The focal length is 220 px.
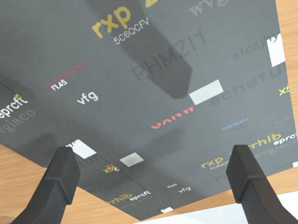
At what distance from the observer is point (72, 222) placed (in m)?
0.260

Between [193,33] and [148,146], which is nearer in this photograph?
[193,33]

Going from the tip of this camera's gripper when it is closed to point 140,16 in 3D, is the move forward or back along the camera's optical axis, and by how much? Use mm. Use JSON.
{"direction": "back", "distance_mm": 20}

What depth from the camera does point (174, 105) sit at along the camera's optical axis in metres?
0.118

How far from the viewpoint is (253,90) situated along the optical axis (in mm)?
117

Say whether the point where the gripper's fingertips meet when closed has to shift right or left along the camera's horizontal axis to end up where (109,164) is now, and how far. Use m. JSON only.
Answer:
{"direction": "left", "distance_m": 0.029}

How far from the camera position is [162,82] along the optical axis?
107 mm

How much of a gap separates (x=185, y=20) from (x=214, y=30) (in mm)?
14

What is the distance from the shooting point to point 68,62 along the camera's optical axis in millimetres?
95

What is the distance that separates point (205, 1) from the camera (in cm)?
8.4

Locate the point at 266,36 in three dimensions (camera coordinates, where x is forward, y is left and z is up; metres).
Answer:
(0.096, -0.052, 0.033)

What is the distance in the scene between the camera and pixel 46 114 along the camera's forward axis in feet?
0.371

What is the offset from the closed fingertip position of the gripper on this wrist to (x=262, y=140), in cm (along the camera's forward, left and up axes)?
(4.3, -7.5, 0.4)

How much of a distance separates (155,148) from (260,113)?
2.68 inches

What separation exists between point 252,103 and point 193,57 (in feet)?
0.162

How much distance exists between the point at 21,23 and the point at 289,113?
14.7 centimetres

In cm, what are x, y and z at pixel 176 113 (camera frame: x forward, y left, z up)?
(12.2, -1.6, -0.1)

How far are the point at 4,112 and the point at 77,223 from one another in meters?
0.204

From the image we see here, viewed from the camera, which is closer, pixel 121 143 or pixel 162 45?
pixel 162 45

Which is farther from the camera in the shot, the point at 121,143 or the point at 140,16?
the point at 121,143

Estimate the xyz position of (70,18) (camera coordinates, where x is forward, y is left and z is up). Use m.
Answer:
(0.083, 0.030, 0.035)

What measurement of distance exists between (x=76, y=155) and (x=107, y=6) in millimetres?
93

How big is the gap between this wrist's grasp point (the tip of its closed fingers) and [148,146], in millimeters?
35

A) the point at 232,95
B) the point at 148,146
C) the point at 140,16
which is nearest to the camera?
the point at 140,16

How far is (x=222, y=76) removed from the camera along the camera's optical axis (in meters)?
0.109

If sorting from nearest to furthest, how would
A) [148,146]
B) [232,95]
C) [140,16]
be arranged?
1. [140,16]
2. [232,95]
3. [148,146]

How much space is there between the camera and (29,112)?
0.364ft
